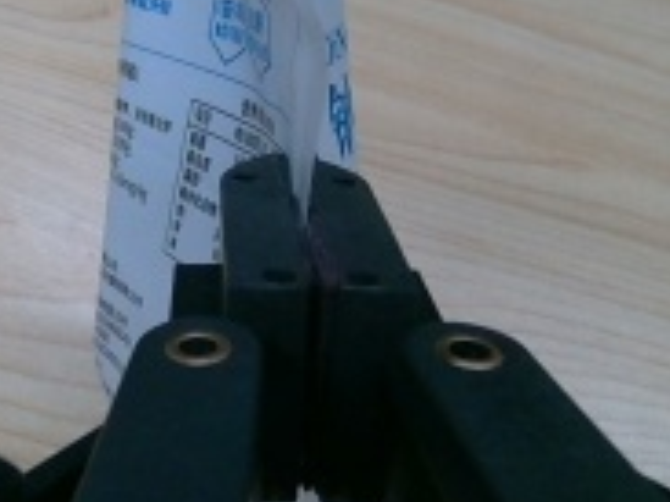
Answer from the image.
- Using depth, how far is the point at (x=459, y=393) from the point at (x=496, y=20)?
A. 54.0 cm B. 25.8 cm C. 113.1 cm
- B
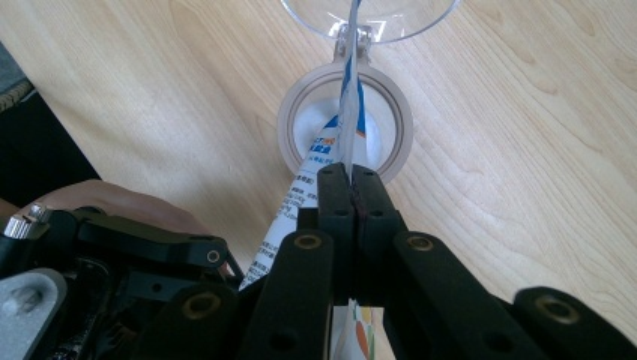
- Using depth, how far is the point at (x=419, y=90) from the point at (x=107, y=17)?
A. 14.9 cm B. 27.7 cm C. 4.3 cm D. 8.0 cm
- B
